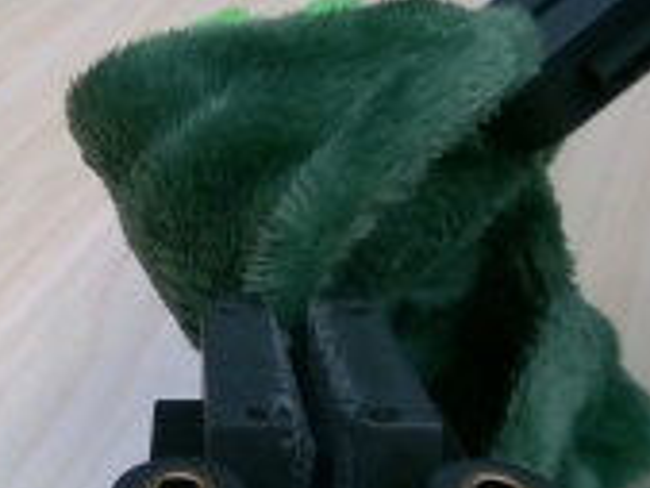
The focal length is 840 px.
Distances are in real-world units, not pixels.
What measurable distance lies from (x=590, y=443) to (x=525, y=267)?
0.098m

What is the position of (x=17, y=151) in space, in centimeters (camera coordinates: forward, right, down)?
(33.4, -12.7, -3.9)

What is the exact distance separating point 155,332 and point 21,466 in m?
0.064

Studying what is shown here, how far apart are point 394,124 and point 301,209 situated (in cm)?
1.6

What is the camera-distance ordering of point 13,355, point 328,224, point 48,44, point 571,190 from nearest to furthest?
point 328,224
point 13,355
point 571,190
point 48,44

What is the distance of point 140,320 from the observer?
28.0 centimetres

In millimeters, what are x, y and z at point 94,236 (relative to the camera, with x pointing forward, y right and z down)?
(305, -87, -3)

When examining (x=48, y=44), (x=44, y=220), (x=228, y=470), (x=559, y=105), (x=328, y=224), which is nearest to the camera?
(x=228, y=470)

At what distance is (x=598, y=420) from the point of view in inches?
9.76

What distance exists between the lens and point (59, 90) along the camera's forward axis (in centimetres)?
36.3

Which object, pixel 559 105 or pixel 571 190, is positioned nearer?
pixel 559 105

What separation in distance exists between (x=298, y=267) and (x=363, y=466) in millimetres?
40

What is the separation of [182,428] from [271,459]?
1.4 centimetres

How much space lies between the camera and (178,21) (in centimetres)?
40.5

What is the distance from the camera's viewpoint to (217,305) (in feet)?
0.347

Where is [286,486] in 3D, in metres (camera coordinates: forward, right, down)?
(0.077, -0.004, 0.023)

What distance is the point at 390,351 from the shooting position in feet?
0.306

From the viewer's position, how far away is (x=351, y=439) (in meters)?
0.078

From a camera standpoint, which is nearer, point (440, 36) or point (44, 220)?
point (440, 36)

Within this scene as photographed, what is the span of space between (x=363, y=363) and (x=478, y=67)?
50 millimetres

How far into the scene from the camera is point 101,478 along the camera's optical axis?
0.781ft

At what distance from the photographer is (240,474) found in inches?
3.02

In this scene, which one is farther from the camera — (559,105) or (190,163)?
(559,105)
